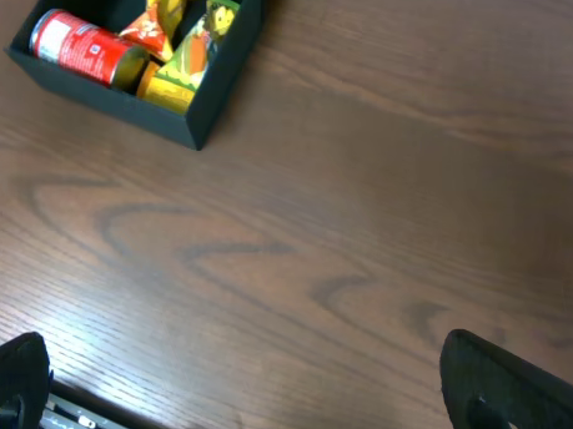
> Guess how far point 483,154 is from the lens.
~45.6 cm
> What's the range from the camera to point 152,213?
~41.1 cm
> How far does point 269,415 lie from the point of view of this shot?
~37.7 cm
> In this photo, does point 39,29 lie less than 92 cm from the point the shot was taken from? True or false?
True
> What's the distance from my viewpoint to point 256,316?
~39.7 cm
